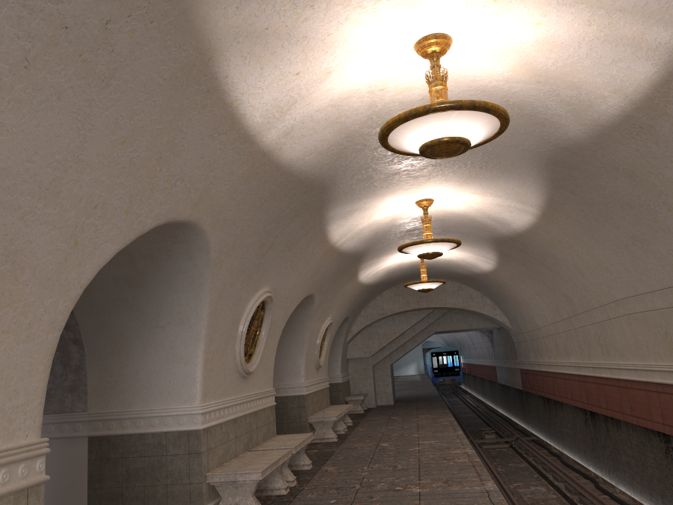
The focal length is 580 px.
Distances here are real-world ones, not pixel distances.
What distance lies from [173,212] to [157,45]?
64.2 inches

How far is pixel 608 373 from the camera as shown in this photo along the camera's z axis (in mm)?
9962

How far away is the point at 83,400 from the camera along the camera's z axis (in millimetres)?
6444

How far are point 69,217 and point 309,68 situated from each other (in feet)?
6.90

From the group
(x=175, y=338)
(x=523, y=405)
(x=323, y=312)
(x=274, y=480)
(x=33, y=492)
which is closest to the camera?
(x=33, y=492)

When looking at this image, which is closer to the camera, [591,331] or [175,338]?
[175,338]

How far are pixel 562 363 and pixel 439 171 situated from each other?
285 inches

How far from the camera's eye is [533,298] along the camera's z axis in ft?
44.2

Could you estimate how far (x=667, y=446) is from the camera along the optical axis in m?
8.14

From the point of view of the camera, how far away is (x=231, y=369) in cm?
734

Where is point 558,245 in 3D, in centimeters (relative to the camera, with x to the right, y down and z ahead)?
(359, -11, 941)

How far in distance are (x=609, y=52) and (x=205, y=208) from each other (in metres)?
3.51

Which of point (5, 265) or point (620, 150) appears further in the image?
point (620, 150)

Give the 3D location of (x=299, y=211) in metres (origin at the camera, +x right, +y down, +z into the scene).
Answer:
(-0.46, -0.51, 7.21)

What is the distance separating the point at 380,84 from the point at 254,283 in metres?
3.27

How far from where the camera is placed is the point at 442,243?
8884 millimetres

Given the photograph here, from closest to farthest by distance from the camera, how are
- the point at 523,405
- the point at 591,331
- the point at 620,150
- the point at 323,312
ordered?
the point at 620,150, the point at 591,331, the point at 323,312, the point at 523,405

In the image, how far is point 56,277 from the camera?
3.61 metres

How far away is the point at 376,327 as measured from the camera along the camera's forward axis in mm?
19511

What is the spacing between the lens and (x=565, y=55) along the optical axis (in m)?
4.68

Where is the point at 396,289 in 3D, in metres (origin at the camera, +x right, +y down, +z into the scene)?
(1.93, 1.19, 18.74)

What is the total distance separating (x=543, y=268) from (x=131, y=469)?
8.10m
